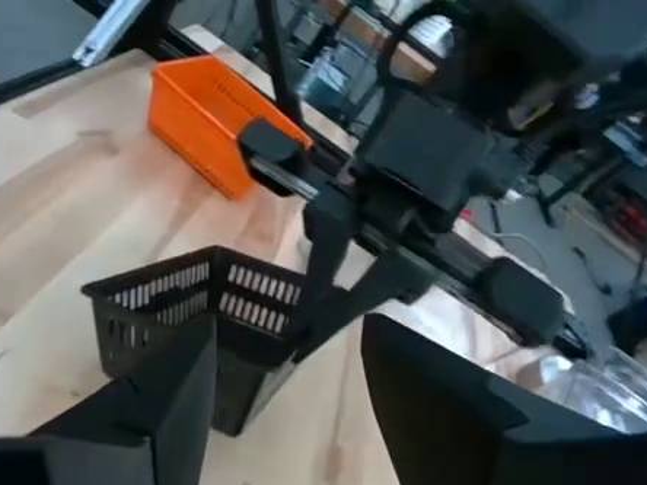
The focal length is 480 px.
Measured at the fingertips, my distance to the black basket located at (216, 283) is 22.0cm.
You point straight at the orange basket located at (195, 130) after moving 7.2cm to the left and 1.2cm up.
The along-axis distance from the fingertips to the orange basket located at (195, 130) works out to 38.5cm.
